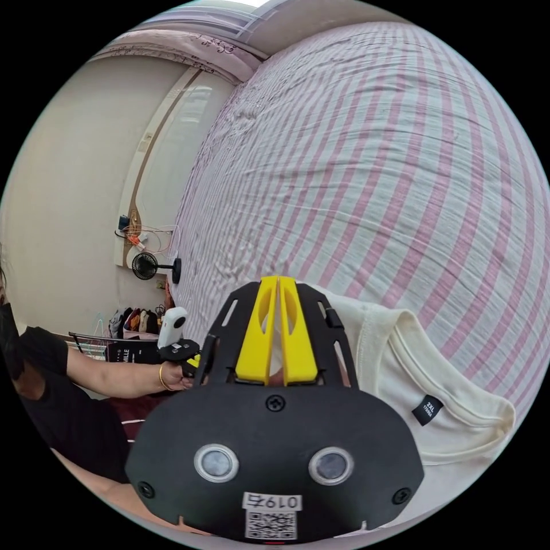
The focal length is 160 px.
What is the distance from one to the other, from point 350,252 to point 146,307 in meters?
2.376

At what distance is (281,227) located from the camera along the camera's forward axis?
30.6 cm

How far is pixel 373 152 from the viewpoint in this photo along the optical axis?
15.7 centimetres

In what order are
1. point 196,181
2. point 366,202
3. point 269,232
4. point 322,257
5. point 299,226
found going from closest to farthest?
1. point 366,202
2. point 322,257
3. point 299,226
4. point 269,232
5. point 196,181

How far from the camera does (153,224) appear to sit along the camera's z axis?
122.1 centimetres

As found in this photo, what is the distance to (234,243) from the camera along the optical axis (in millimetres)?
449

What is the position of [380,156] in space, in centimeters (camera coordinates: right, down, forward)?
(13.8, -16.2, 14.9)

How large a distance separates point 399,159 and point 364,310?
0.629ft

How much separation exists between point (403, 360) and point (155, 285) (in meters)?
2.260

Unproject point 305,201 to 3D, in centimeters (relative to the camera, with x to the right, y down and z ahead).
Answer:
(4.9, -13.5, 26.1)

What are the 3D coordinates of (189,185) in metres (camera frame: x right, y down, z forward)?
(-0.788, -0.842, 1.177)

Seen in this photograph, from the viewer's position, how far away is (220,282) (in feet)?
1.642

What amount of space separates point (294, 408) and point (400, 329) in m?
0.142

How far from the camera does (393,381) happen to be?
0.403 ft

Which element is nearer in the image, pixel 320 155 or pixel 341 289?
pixel 341 289

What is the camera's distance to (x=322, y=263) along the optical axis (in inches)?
8.73

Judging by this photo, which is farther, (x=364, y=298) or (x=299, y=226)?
(x=299, y=226)

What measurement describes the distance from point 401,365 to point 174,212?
180.2 centimetres

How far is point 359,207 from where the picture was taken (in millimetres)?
179

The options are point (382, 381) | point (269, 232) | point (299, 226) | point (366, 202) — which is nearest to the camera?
point (382, 381)

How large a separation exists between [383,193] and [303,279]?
165 mm

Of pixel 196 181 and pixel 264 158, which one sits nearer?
pixel 264 158

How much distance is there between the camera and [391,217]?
5.80 inches
